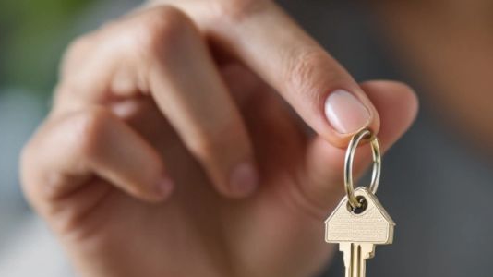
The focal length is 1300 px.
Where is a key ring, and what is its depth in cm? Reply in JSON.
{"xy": [349, 164], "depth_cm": 45.7}
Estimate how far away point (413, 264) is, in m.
0.880
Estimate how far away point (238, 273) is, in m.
0.568
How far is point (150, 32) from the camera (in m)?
0.486
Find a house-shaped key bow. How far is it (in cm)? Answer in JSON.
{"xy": [359, 222], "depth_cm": 46.4}
